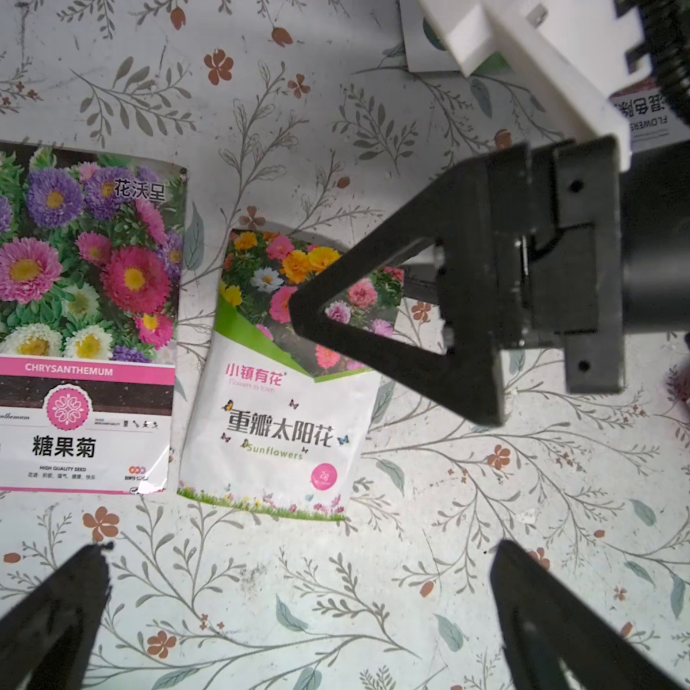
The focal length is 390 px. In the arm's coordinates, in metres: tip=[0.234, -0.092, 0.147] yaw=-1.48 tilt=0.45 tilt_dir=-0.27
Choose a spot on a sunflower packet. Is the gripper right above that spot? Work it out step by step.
Sunflower packet: pixel (278, 429)
Where the gripper would land: (252, 423)
Error right in the picture ~ 0.015 m
Error up in the picture ~ -0.004 m
Picture right, in the arm's axes = (cos(yaw), sin(yaw)) = (cos(-1.48), sin(-1.48)) = (0.091, -0.996)
Picture up, in the arm's axes = (-sin(yaw), cos(yaw)) = (0.996, 0.091)
Move = error right * picture right + error up * picture up = 0.015 * (0.091, -0.996) + (-0.004) * (0.996, 0.091) = (-0.003, -0.015) m
Goal = tip + move = (0.234, -0.092) + (-0.003, -0.015) = (0.231, -0.107) m
Distance to move = sqrt((-0.003)**2 + (-0.015)**2) = 0.015 m
Lined up (within 0.02 m)? 0.015 < 0.02, so yes
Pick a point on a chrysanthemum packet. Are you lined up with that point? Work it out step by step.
Chrysanthemum packet: pixel (65, 334)
Where the gripper would land: (252, 423)
Error right in the picture ~ -0.103 m
Error up in the picture ~ 0.051 m
Picture right, in the arm's axes = (cos(yaw), sin(yaw)) = (cos(-1.48), sin(-1.48)) = (0.091, -0.996)
Picture up, in the arm's axes = (-sin(yaw), cos(yaw)) = (0.996, 0.091)
Move = error right * picture right + error up * picture up = -0.103 * (0.091, -0.996) + 0.051 * (0.996, 0.091) = (0.041, 0.107) m
Goal = tip + move = (0.234, -0.092) + (0.041, 0.107) = (0.275, 0.015) m
Distance to move = sqrt(0.041**2 + 0.107**2) = 0.115 m
Lined up (within 0.02 m)? 0.115 >= 0.02, so no
